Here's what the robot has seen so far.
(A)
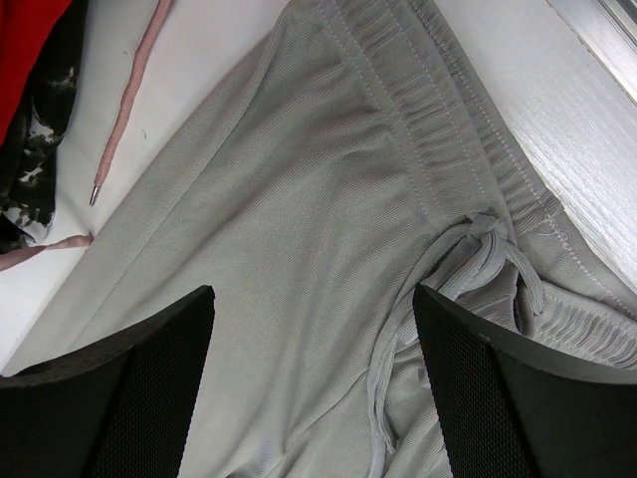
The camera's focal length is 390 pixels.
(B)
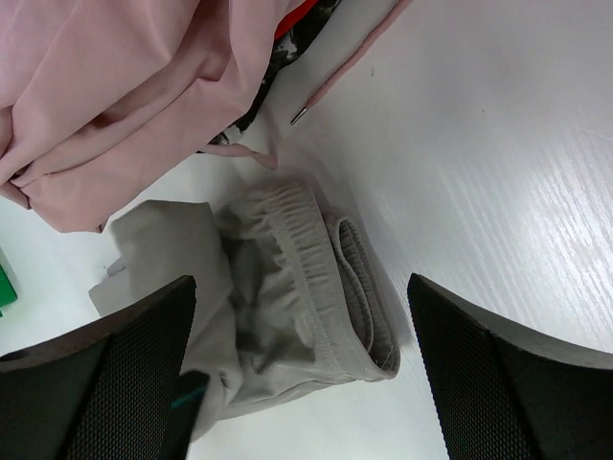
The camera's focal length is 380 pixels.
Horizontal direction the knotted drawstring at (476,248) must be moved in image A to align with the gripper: left.
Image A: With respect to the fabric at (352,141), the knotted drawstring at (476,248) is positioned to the right in the frame.
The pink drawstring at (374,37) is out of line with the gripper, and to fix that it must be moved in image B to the left.
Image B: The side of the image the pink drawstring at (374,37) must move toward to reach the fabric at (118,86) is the left.
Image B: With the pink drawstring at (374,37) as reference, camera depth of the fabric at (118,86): closer.
